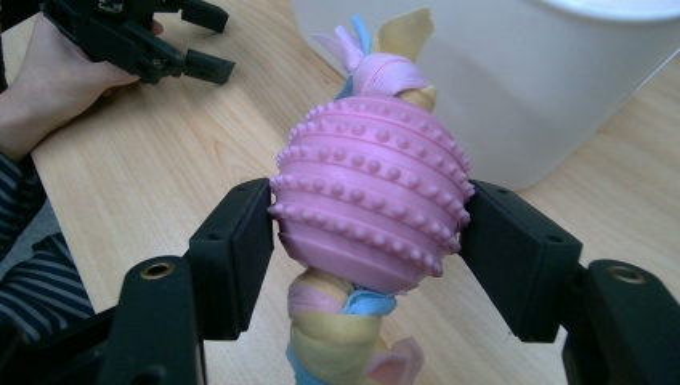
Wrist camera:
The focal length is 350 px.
- camera range to the pink knobbed ball toy located at (369,199) (centimeters): 8
- farther from viewpoint pixel (566,146) vs pixel (648,174): pixel (648,174)
- distant one of pixel (509,340), pixel (283,45): pixel (283,45)
- pixel (252,55) depth estimate (centimeters): 33
- pixel (207,212) depth from viewpoint (centimeters): 26
